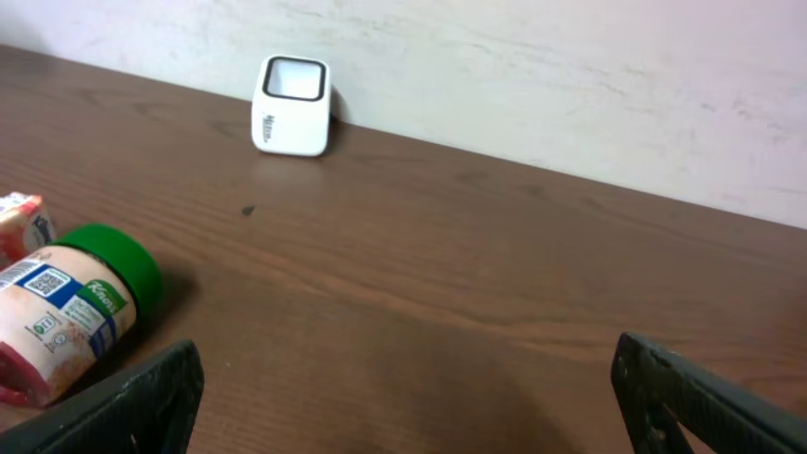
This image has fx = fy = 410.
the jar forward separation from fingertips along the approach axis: 10 centimeters
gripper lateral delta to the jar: 17 centimeters to the left
